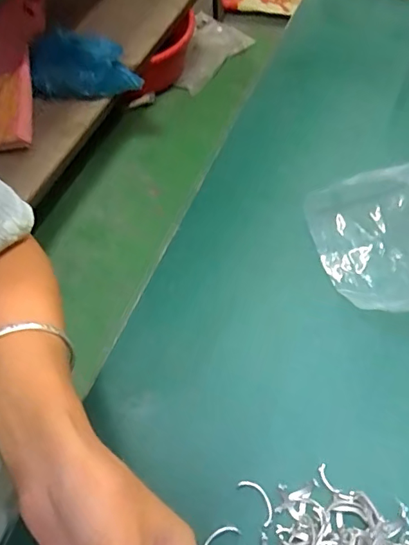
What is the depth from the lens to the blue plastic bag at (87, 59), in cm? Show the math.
Opposite edges: (30, 75), (142, 79)
Actual size across the view ≈ 28.5 cm
Size in the image = √((142 − 30)² + (79 − 75)²) = 112 px
Focal length ≈ 480 px
Distance from the camera = focal length × actual size / size in the image = 480 × 28.5 / 112 = 122.1 cm
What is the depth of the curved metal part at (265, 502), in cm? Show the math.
Opposite edges: (242, 480), (271, 523)
Actual size across the view ≈ 3.6 cm
Size in the image = √((271 − 242)² + (523 − 480)²) = 52 px
Distance from the camera = focal length × actual size / size in the image = 480 × 3.6 / 52 = 33.2 cm
